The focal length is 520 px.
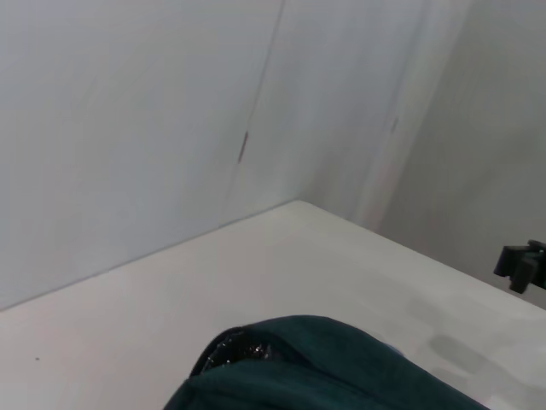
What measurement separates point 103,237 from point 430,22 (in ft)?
3.141

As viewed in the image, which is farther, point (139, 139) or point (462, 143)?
point (462, 143)

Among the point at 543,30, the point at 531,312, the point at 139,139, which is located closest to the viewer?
the point at 139,139

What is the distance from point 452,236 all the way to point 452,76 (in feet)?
1.572

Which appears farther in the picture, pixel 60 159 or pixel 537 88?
pixel 537 88

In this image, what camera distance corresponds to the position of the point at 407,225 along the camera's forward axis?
5.487 feet

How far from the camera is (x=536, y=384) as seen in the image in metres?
0.638

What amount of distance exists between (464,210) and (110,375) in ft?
4.467

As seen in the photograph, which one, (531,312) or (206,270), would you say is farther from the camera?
(531,312)

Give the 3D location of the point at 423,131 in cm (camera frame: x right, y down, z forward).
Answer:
(47.4, -23.1, 158.6)

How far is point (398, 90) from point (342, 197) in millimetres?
282

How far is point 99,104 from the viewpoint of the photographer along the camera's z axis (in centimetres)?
44.7

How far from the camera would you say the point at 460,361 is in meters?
0.638

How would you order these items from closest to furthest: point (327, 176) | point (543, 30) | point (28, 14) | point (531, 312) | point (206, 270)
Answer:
point (28, 14) → point (206, 270) → point (531, 312) → point (327, 176) → point (543, 30)

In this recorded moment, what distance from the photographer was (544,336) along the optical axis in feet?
2.556

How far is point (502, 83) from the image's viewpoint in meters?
1.462

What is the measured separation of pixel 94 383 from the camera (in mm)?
422

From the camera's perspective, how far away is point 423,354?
0.626m

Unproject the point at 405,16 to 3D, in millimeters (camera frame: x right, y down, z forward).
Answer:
(270, -372, 1022)

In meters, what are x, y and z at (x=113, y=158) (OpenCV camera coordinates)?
(-0.145, -0.046, 0.490)

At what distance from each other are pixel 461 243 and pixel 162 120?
130.2 centimetres

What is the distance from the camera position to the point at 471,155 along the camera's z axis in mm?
1539

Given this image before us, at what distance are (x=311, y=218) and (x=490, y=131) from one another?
2.720 ft
